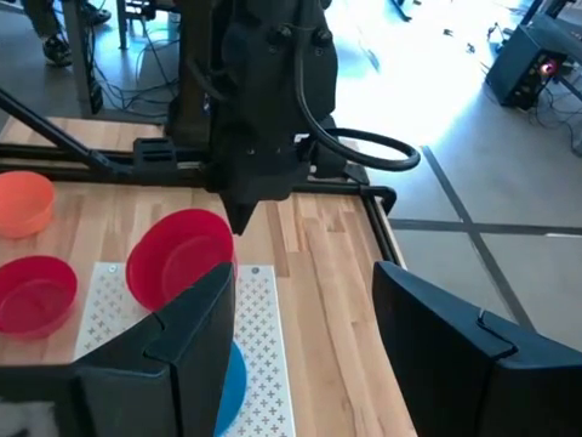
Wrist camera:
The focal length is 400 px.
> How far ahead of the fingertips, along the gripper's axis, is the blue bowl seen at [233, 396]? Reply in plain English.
About 18 centimetres.
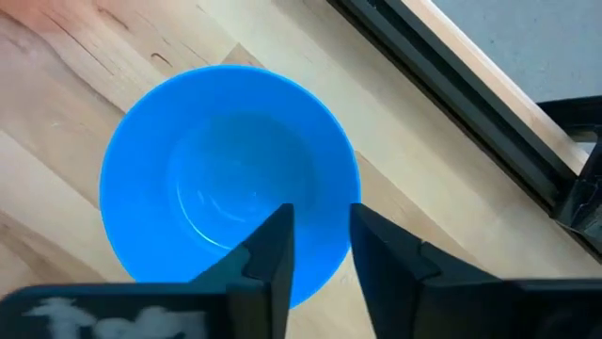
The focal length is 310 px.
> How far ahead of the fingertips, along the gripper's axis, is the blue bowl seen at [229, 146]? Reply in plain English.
About 8 centimetres.
